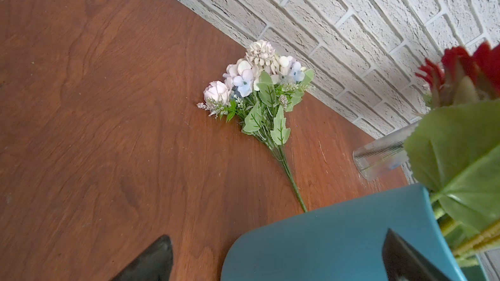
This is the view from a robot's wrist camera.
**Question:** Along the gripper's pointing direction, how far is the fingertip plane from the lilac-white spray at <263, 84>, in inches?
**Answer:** 10.5in

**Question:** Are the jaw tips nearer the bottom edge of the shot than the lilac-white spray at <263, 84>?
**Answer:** yes

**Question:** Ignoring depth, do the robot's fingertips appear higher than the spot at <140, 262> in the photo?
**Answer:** yes

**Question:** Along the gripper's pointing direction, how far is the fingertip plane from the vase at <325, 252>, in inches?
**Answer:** 1.3in

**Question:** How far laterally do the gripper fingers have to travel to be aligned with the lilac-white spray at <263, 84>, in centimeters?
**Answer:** left 2.6cm

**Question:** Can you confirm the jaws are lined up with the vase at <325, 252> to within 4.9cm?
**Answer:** no

